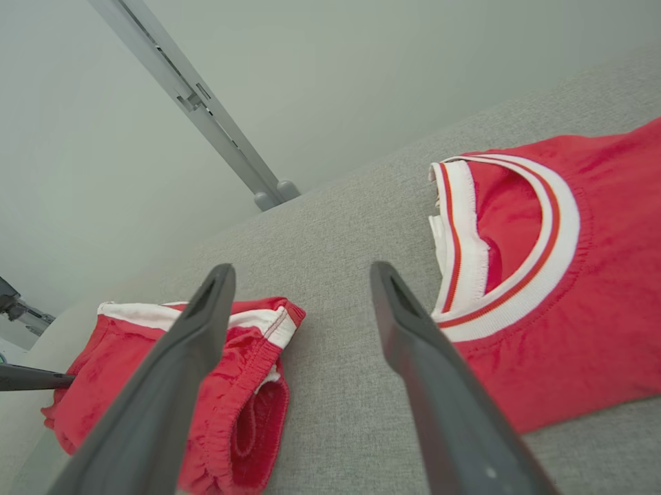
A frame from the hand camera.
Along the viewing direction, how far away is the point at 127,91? 24.4 inches
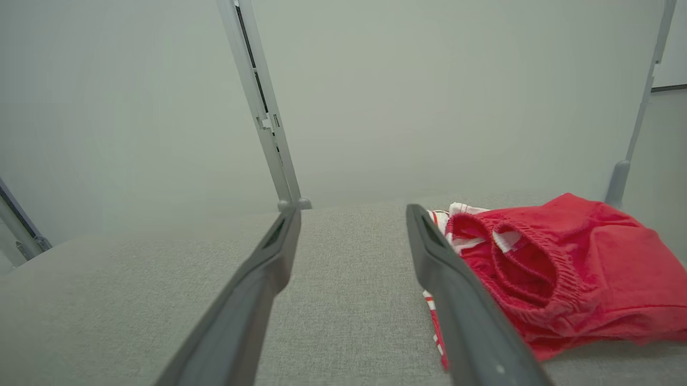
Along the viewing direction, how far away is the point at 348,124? 28.2 inches
